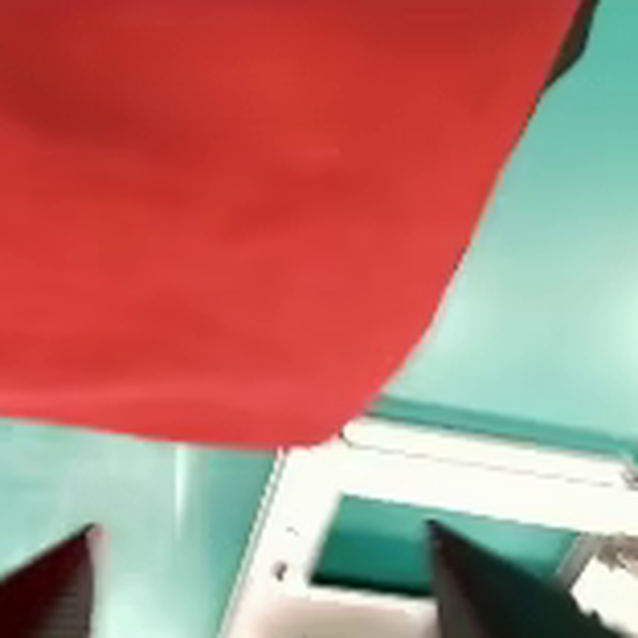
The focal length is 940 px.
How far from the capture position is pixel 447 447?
419 millimetres

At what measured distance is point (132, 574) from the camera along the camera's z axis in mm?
431

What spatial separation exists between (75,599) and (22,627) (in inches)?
0.71

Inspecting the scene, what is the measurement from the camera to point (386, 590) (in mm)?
467

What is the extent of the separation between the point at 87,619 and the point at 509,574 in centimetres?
6.6

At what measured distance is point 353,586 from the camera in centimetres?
46.2

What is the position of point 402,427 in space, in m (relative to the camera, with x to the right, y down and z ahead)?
(0.036, 0.047, 0.411)

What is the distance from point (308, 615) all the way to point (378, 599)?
3.6cm

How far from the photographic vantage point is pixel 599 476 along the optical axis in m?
0.442

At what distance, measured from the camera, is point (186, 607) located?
0.449m

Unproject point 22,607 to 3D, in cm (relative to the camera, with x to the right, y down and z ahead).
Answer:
(-4.1, 4.0, 12.5)

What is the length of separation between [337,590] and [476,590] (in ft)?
1.102

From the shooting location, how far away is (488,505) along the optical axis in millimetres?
433

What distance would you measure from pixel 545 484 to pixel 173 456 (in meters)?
0.169

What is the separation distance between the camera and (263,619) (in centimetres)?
45.7

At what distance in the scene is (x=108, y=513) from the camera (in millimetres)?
410

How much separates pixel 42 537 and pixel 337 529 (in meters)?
0.137

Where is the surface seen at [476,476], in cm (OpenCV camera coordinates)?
(7.0, 7.0, 42.3)
